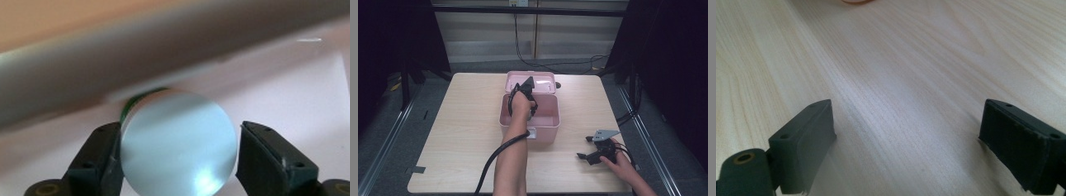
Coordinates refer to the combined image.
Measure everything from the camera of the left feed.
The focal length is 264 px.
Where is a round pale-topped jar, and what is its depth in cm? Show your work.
Pixel: (178, 149)
Opposite edges: (121, 148), (236, 148)
Span in the image = 236 − 121 = 115 px
Real span ≈ 3.7 cm
Distance = focal length × real span / span in the image = 264 × 3.7 / 115 = 8.5 cm
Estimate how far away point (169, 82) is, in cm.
13.5
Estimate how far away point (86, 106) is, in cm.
13.2
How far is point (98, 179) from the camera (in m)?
0.071
